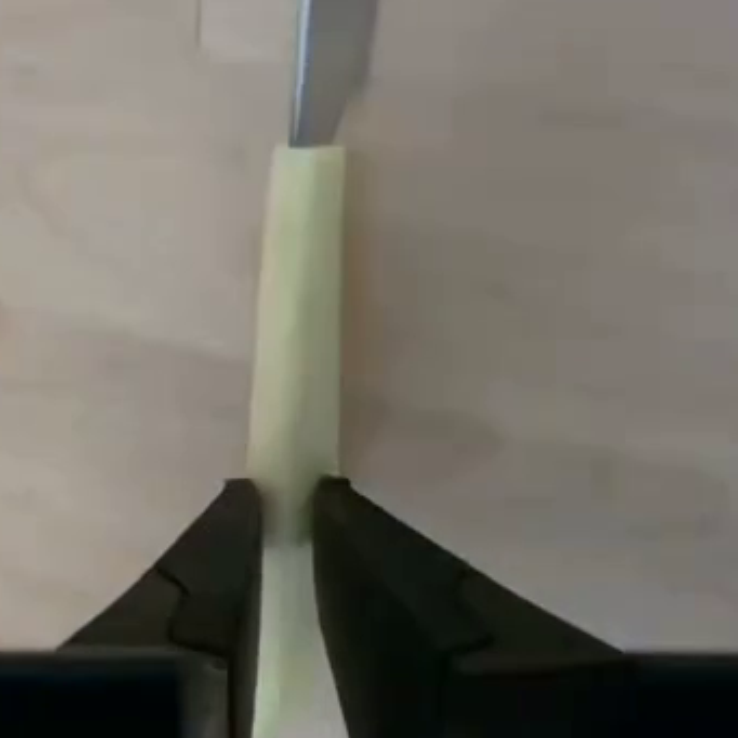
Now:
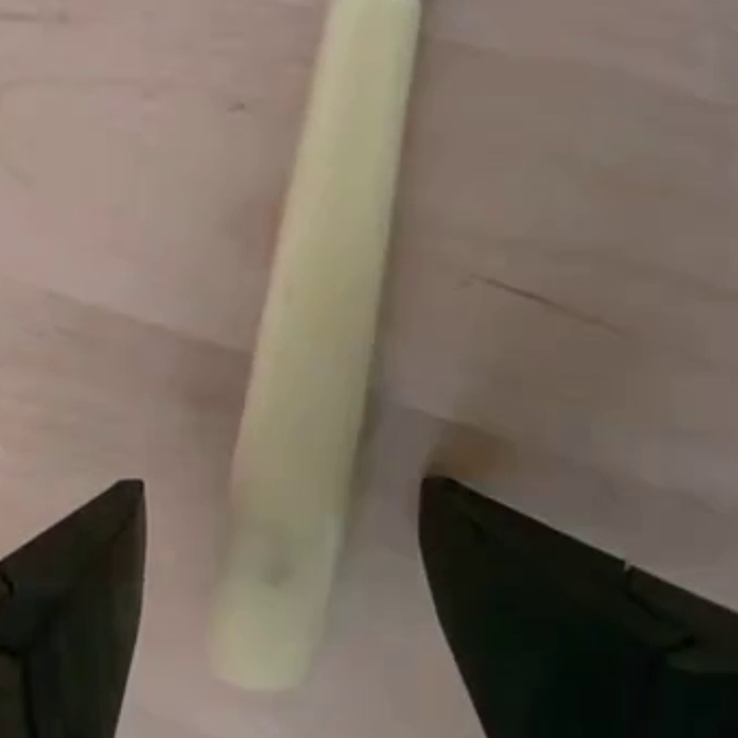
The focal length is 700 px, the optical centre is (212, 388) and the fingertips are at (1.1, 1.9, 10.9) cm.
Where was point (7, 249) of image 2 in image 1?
[53, 291]
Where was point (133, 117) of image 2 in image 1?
[148, 174]
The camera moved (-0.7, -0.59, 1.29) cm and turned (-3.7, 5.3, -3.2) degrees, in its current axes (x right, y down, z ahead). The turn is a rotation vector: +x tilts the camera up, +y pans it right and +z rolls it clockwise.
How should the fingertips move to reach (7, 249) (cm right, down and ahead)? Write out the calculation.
Same point in image 1: (53, 291)
Lens distortion: small
Without the rotation = (53, 291) rotated by (3.7, -5.3, 3.2) degrees = (-12, 230)
Shift in x = -12 − 7 = -19 px
Pixels from centre = -12 − 212 = -224 px
Depth = (focal length × move right − pixels from centre × move ahead) ÷ shift = (700 × (-0.7) − (-224) × 1.29) ÷ (-19) = (-490 − (-288.96)) ÷ (-19) = -201.04 ÷ (-19) = 10.6 cm
Right of the camera = (x − centre x) × depth ÷ focal length = (7 − 212) × 10.6 ÷ 700 = -3.1 cm
Down from the camera = (y − centre y) × depth ÷ focal length = (249 − 388) × 10.6 ÷ 700 = -2.1 cm
Offset = (right, down, depth) − fingertips = (-3.1, -2.1, 10.6) − (1.1, 1.9, 10.9) = (-4.2, -4.0, -0.3) cm
Between the fingers? no
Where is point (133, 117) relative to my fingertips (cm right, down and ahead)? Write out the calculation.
Same point in image 1: (148, 174)
Lens distortion: small
Without the rotation = (148, 174) rotated by (3.7, -5.3, 3.2) degrees = (94, 115)
Shift in x = 94 − 133 = -39 px
Pixels from centre = 94 − 212 = -118 px
Depth = (focal length × move right − pixels from centre × move ahead) ÷ shift = (700 × (-0.7) − (-118) × 1.29) ÷ (-39) = (-490 − (-152.22)) ÷ (-39) = -337.78 ÷ (-39) = 8.7 cm
Right of the camera = (x − centre x) × depth ÷ focal length = (133 − 212) × 8.7 ÷ 700 = -1.0 cm
Down from the camera = (y − centre y) × depth ÷ focal length = (117 − 388) × 8.7 ÷ 700 = -3.4 cm
Offset = (right, down, depth) − fingertips = (-1.0, -3.4, 8.7) − (1.1, 1.9, 10.9) = (-2.1, -5.3, -2.2) cm
Between the fingers? no
